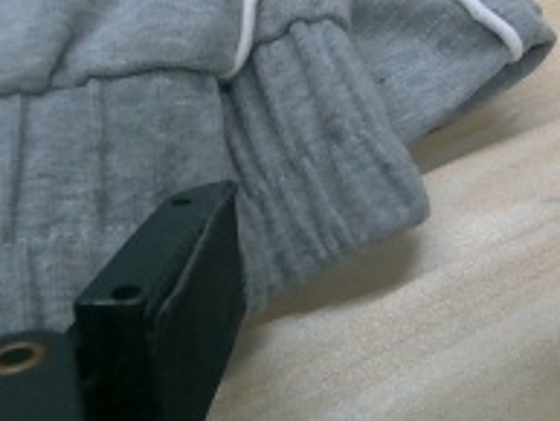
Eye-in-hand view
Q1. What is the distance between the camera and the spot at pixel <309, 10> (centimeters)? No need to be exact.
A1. About 12 cm

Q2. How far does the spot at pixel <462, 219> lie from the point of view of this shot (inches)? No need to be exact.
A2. About 5 in

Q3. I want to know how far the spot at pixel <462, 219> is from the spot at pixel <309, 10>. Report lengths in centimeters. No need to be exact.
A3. About 5 cm

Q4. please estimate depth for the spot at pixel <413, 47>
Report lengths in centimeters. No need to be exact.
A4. About 14 cm

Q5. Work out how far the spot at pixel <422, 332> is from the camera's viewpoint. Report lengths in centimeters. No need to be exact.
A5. About 11 cm

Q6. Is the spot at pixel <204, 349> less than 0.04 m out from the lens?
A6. No

